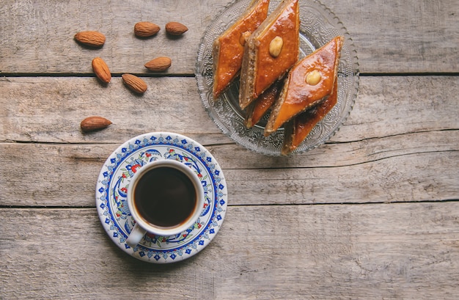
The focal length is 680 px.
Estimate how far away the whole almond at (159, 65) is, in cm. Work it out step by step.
Edges: (144, 65), (171, 63)
True size ≈ 2.3 cm
Size in the image = √((171 - 144)² + (65 - 63)²) = 27 px
Depth = focal length × true size / size in the image = 680 × 2.3 / 27 = 57.9 cm
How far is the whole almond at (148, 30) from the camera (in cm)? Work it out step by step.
Edges: (133, 29), (160, 29)
True size ≈ 2.3 cm
Size in the image = 160 - 133 = 27 px
Depth = focal length × true size / size in the image = 680 × 2.3 / 27 = 57.9 cm
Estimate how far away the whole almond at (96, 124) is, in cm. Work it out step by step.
Edges: (80, 126), (112, 122)
True size ≈ 2.8 cm
Size in the image = √((112 - 80)² + (126 - 122)²) = 32 px
Depth = focal length × true size / size in the image = 680 × 2.8 / 32 = 59.5 cm
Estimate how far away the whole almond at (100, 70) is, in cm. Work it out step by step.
Edges: (95, 57), (108, 83)
True size ≈ 2.5 cm
Size in the image = √((108 - 95)² + (83 - 57)²) = 29 px
Depth = focal length × true size / size in the image = 680 × 2.5 / 29 = 58.6 cm
